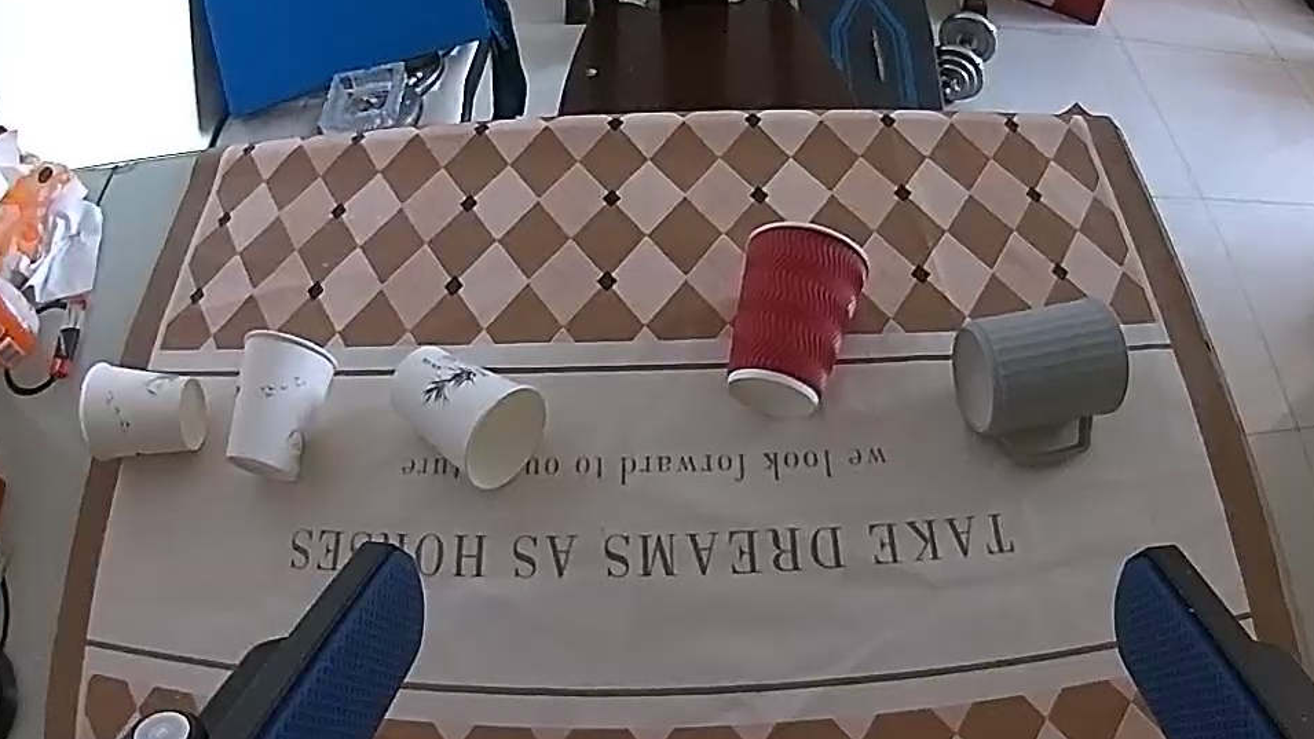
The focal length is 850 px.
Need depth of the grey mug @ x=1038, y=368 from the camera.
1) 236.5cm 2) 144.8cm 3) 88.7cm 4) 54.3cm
4
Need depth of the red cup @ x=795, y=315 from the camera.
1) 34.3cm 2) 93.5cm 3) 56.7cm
3
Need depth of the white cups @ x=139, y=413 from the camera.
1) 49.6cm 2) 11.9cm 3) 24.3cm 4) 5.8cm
1
